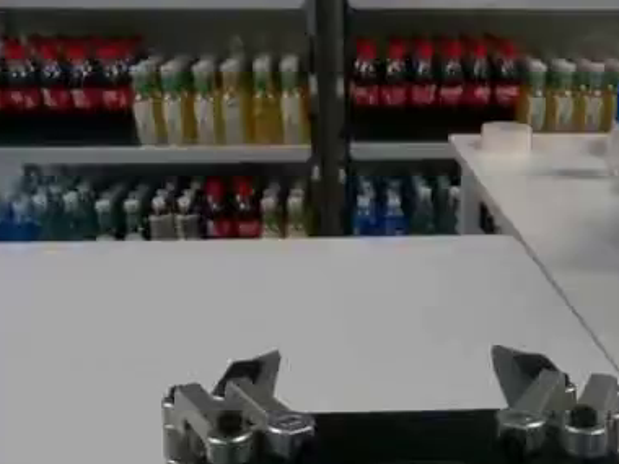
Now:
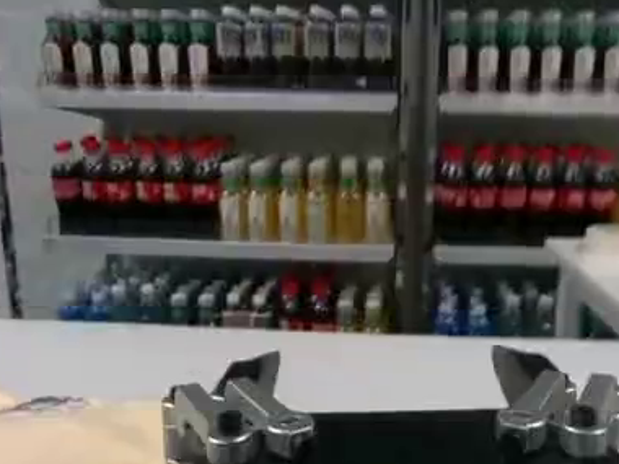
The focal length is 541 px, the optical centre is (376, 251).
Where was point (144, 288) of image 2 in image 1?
[66, 197]
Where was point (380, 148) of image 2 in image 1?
[292, 47]
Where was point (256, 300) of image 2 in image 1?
[181, 203]
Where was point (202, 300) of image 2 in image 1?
[127, 206]
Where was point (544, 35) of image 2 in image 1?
out of view
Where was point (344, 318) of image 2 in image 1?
[267, 214]
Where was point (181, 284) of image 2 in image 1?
[104, 190]
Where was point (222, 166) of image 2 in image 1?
[131, 70]
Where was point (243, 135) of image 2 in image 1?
[149, 35]
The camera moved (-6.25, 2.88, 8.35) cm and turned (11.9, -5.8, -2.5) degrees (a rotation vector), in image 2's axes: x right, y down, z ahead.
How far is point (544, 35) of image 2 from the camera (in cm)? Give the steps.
Same point in image 1: out of view, so can't triangulate
Depth ~ 126.7 cm
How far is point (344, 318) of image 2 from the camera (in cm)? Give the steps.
Same point in image 1: (267, 214)
Lens distortion: small
Corrected for the turn = (267, 214) rotated by (-11.9, 5.8, 2.5) degrees = (322, 323)
Parallax in x = 322 - 344 = -22 px
Pixels from centre = 322 - 376 = -54 px
Depth = (focal length * move right - pixels from centre * move ahead) / parallax = (541 * (-6.25) - (-54) * 8.35) / (-22) = (-3381.25 - (-450.9)) / (-22) = -2930.35 / (-22) = 133.2 cm
